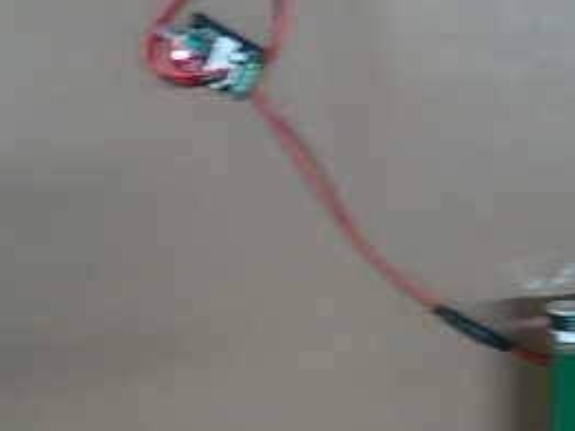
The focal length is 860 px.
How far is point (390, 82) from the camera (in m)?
0.543
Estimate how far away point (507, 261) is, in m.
0.578
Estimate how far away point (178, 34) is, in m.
0.522
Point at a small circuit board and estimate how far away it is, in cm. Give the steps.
Pixel: (206, 49)
Edge pixels: (172, 32), (255, 79)
Apparent size = sqrt((255 - 172)^2 + (79 - 32)^2) = 95 px
Physical size ≈ 5.7 cm
Distance = focal length * physical size / apparent size = 860 * 5.7 / 95 = 51.6 cm
